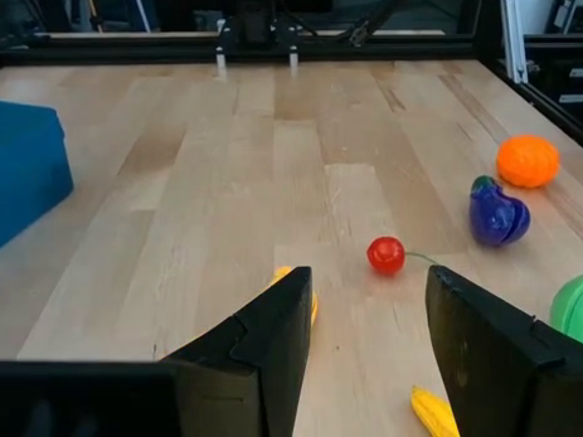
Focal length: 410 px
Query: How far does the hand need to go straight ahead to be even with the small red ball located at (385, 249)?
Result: Roughly 0.145 meters.
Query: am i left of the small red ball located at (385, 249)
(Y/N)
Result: Y
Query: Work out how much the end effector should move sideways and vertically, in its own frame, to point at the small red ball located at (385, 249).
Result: 0.022 meters to the right / 0.057 meters down.
